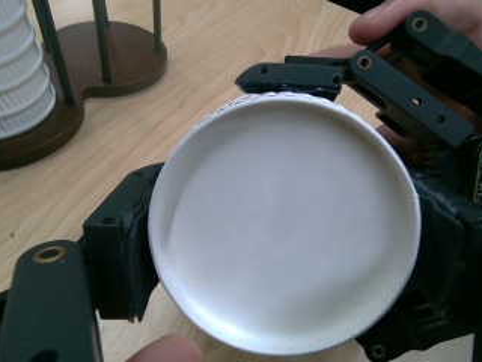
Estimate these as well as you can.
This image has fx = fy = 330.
open gripper how much for the paper cup at (285, 208)? [cm]
Roughly 6.2 cm.
Quick one: depth of the paper cup at (285, 208)? [cm]
Roughly 8.0 cm.
